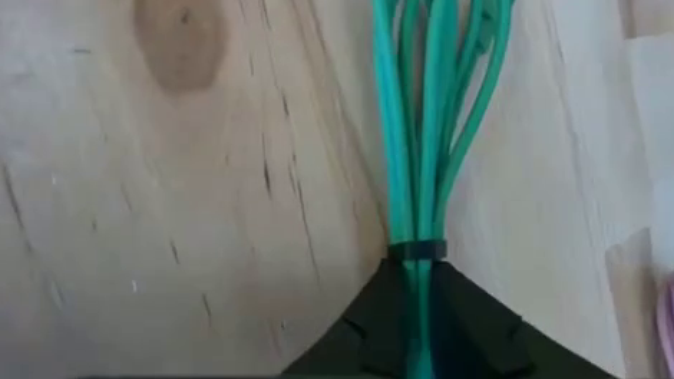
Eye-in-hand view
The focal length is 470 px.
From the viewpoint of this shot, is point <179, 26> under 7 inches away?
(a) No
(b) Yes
b

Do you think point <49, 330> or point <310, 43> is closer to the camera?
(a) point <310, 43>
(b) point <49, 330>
b

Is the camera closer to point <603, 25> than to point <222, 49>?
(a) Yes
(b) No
b

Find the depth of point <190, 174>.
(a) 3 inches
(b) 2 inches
a

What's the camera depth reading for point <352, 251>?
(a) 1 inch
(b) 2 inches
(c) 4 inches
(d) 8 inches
c

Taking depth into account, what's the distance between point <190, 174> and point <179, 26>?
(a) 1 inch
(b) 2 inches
a

